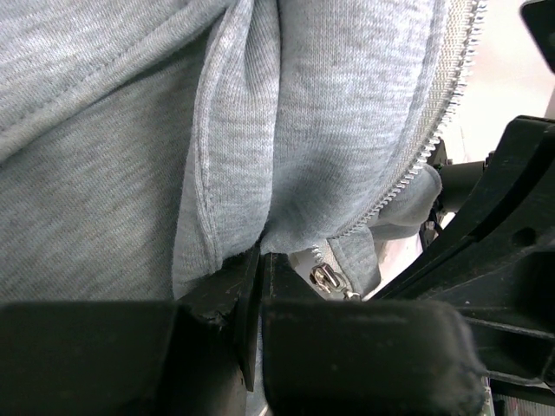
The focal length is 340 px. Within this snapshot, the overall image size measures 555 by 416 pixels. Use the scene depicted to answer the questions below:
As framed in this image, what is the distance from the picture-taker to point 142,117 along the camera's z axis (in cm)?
10.5

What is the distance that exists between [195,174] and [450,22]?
0.275 feet

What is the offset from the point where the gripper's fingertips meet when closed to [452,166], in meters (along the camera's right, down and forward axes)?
(0.229, -0.073, 0.282)

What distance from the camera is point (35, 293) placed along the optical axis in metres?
0.089

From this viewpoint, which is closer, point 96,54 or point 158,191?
point 96,54

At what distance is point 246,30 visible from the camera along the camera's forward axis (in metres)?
0.087

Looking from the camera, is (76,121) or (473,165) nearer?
(76,121)

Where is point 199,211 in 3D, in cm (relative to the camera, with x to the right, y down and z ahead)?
(-2.2, 0.0, 9.5)

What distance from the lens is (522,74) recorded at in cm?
57.7

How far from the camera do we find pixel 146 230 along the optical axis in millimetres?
110

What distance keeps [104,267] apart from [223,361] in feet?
0.207

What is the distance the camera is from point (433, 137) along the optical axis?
109 millimetres

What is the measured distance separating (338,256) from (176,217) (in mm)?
80

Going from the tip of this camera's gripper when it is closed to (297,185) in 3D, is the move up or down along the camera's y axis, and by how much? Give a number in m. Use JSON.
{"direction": "up", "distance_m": 0.025}

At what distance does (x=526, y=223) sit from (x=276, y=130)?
0.327ft

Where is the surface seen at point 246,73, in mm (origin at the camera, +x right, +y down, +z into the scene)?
(-8, -37, 91)

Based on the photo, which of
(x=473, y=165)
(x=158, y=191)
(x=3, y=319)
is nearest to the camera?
(x=3, y=319)

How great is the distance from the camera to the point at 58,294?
94mm

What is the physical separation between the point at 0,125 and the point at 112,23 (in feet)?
0.124

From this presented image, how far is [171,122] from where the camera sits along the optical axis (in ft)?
0.365

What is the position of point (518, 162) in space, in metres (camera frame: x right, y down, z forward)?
(0.098, -0.020, 0.138)

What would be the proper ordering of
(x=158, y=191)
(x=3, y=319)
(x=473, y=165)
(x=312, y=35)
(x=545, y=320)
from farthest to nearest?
(x=473, y=165) → (x=545, y=320) → (x=158, y=191) → (x=312, y=35) → (x=3, y=319)

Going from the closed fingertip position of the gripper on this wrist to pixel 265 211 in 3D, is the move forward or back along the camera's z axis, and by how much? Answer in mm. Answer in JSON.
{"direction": "back", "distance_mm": 41}

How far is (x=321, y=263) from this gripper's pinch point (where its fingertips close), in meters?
0.031

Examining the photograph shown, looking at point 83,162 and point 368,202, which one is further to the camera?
point 368,202

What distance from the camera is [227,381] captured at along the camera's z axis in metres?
0.065
